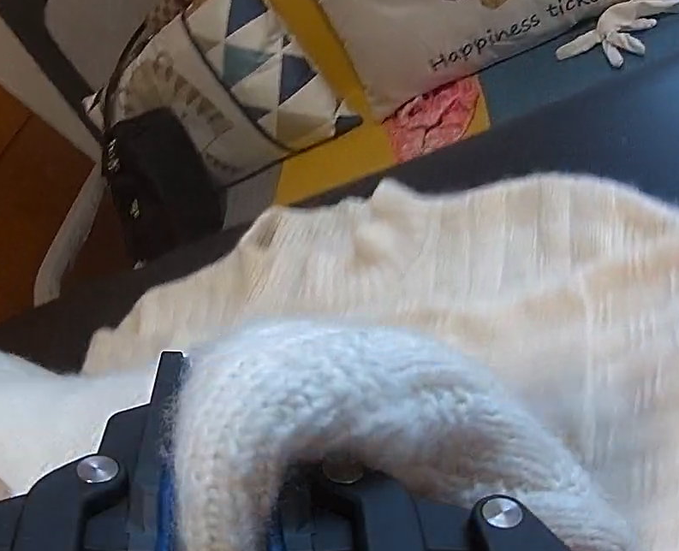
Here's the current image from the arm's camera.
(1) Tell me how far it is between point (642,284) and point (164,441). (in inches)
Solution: 7.7 in
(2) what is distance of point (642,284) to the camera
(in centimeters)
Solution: 19.7 cm
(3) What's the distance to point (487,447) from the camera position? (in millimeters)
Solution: 94 mm
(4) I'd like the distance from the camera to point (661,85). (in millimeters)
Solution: 259 mm
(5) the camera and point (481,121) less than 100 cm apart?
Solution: Yes
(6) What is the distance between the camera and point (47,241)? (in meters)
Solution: 1.388 m
